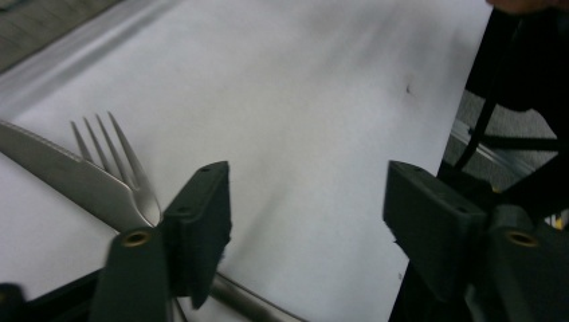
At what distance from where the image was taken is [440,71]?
262 millimetres

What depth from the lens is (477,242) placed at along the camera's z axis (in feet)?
0.224

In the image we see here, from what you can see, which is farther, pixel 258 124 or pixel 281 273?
pixel 258 124

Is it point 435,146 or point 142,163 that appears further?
point 435,146

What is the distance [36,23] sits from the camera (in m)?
0.156

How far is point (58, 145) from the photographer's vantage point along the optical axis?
13.9 cm

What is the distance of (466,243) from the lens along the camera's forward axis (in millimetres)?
68

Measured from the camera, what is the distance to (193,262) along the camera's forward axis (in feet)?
0.228

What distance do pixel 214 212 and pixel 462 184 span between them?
30.0cm

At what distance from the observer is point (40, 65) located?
0.547 ft

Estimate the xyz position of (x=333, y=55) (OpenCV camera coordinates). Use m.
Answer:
(0.039, -0.085, 0.234)

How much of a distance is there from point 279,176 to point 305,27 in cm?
13.7

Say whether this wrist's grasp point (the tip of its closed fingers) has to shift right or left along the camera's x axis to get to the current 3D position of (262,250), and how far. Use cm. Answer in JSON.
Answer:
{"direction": "left", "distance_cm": 2.1}

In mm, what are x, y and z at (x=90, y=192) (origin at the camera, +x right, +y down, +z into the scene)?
(-92, 15, 137)

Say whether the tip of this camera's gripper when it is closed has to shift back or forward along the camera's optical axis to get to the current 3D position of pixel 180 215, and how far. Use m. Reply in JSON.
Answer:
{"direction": "back", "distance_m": 0.044}

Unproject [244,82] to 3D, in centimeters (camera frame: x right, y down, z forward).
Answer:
(-2.7, -5.4, 20.0)

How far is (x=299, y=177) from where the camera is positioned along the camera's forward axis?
0.179m

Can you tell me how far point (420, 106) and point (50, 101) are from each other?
0.251 meters

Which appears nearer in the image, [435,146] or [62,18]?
[62,18]

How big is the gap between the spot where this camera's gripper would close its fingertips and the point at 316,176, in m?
0.069

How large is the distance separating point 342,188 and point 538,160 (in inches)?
61.89

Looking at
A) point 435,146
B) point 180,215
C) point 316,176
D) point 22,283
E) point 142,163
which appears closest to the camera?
point 180,215

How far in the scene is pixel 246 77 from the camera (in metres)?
0.202

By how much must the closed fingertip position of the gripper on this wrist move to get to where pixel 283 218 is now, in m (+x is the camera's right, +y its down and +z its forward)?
(-0.010, 0.025, 0.052)

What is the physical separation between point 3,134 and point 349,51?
0.227 metres

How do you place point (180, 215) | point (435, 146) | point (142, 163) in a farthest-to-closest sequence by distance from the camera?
point (435, 146), point (142, 163), point (180, 215)

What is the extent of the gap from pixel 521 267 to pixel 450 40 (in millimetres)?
298
